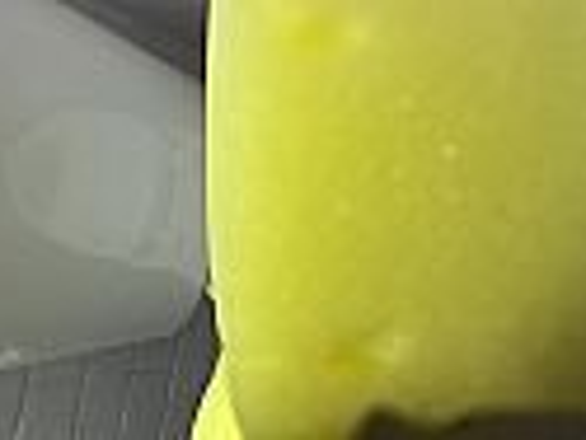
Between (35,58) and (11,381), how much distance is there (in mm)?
411

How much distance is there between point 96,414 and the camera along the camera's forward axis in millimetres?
586

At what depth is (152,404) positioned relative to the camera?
651 millimetres

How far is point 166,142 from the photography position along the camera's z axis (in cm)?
46.4

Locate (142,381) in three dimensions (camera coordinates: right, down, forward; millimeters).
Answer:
(-242, 261, 636)

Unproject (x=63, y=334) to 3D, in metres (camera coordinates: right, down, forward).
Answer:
(-0.243, 0.122, 0.409)

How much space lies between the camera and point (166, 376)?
665 mm

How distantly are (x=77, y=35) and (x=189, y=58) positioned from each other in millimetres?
280

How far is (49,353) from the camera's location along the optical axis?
40.9 cm

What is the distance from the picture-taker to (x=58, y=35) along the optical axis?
384 mm

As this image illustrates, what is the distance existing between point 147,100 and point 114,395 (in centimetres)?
44.9

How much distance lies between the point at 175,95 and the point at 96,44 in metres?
0.103

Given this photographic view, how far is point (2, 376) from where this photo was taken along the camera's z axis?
0.491 m

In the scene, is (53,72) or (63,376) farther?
(63,376)

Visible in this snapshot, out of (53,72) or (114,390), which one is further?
(114,390)

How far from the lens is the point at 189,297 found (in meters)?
0.515

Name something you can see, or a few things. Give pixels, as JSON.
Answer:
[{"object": "sponge", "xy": [433, 212]}, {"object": "white lid", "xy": [21, 198]}]
